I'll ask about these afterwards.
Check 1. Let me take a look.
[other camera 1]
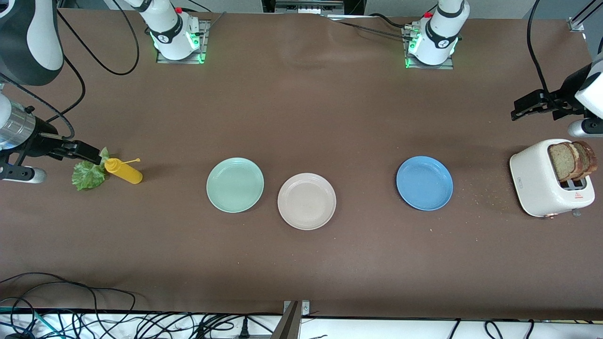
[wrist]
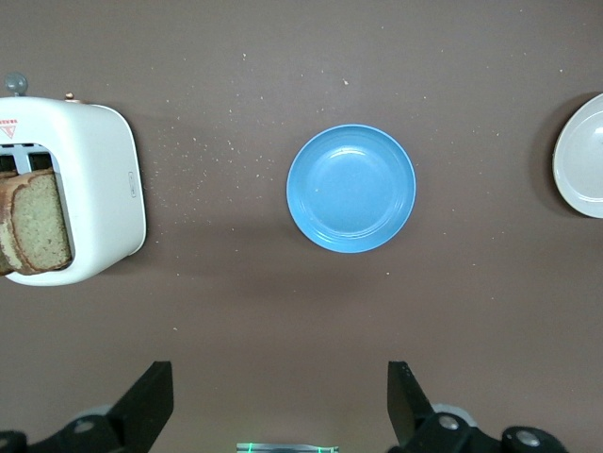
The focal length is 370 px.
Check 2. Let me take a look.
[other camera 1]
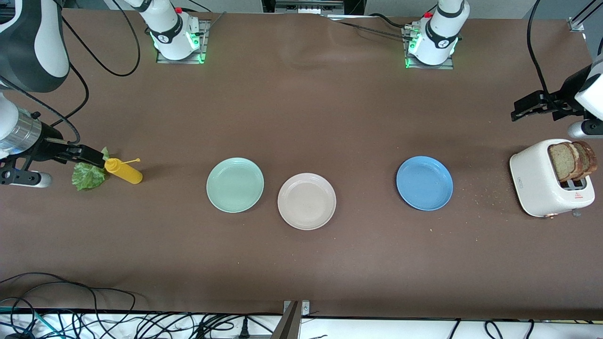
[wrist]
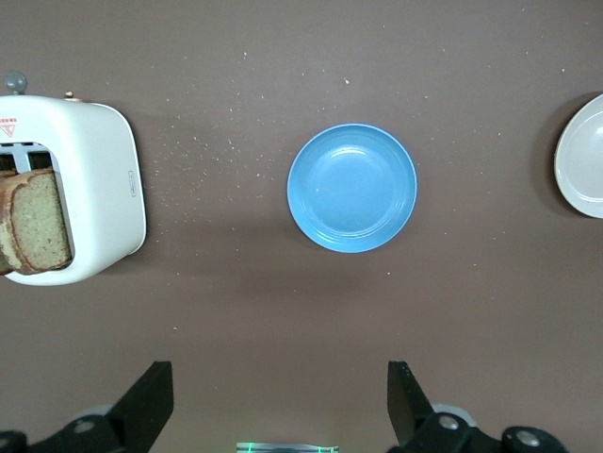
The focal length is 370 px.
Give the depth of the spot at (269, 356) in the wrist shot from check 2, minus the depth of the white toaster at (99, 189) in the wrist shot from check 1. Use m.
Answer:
0.205 metres.
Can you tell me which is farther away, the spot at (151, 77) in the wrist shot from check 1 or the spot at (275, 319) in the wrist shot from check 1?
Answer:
The spot at (275, 319) in the wrist shot from check 1.
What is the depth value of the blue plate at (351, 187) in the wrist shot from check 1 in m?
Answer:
0.577 metres.
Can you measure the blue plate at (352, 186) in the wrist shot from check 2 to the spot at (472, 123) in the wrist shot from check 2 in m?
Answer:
0.207 metres.
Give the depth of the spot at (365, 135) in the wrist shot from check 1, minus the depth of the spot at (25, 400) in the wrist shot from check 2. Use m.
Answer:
-0.118 metres.
